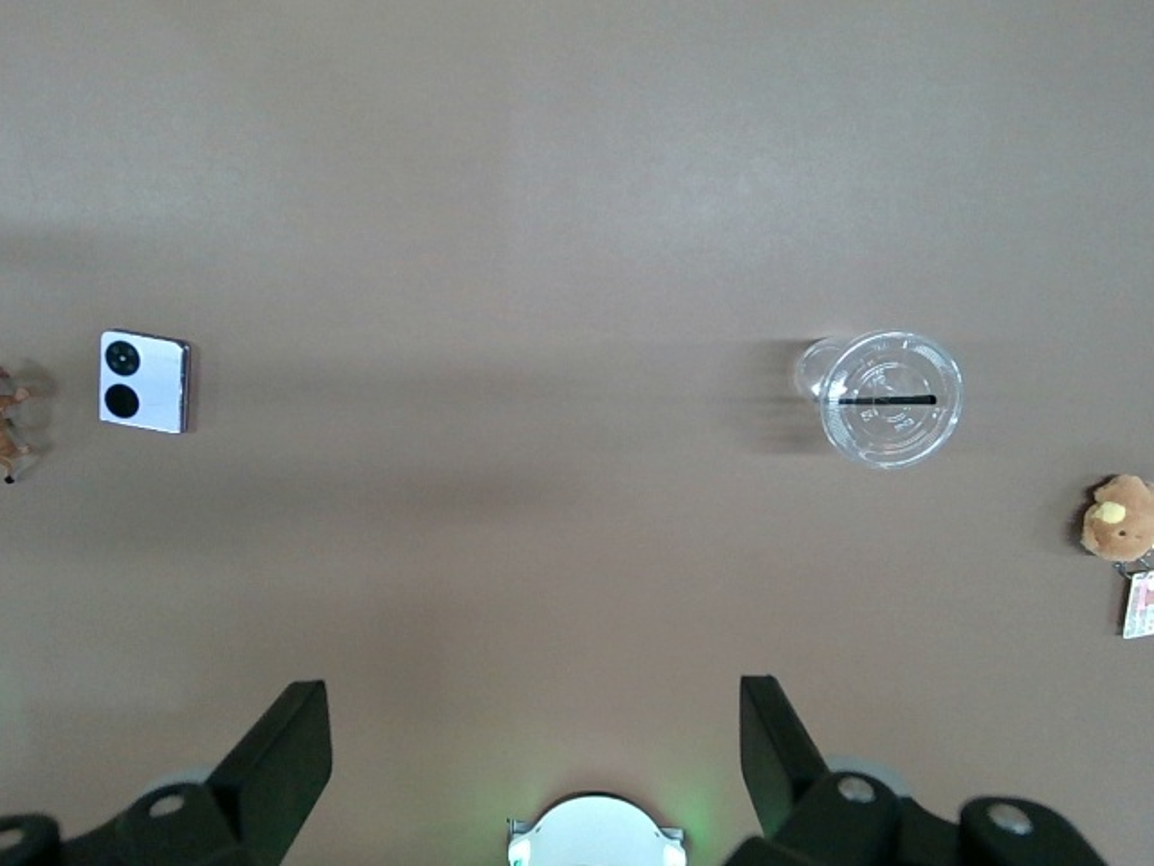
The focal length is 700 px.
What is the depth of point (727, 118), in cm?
57.5
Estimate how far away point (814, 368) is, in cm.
61.4
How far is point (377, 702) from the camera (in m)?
0.715
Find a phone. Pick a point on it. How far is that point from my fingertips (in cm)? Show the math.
Where the fingertips would meet: pixel (535, 690), depth: about 16.4 cm
Phone: pixel (146, 368), depth: about 62.2 cm
Forward = object depth - fingertip depth = 62.2 - 16.4 = 45.8 cm
Right of the fingertips: about -37.9 cm
Down from the fingertips: about -12.0 cm
Total distance = sqrt(forward^2 + right^2 + down^2) = sqrt(45.8^2 + (-37.9)^2 + (-12.0)^2) = 60.6 cm
